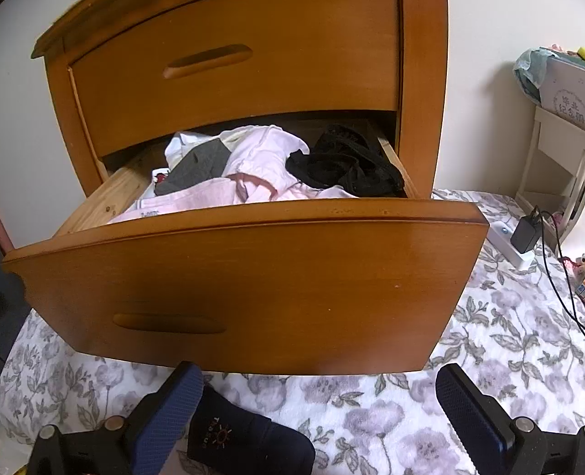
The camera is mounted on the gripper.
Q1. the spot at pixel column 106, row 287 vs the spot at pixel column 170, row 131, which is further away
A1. the spot at pixel column 170, row 131

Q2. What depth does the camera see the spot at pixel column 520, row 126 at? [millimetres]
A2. 520 millimetres

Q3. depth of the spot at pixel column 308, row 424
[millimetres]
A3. 270 millimetres

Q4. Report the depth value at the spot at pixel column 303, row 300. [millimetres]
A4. 146 millimetres

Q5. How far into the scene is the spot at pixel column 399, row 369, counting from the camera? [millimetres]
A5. 189 millimetres

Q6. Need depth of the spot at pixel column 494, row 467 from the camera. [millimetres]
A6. 43 millimetres

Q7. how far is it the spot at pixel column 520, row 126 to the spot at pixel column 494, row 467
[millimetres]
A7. 816 millimetres

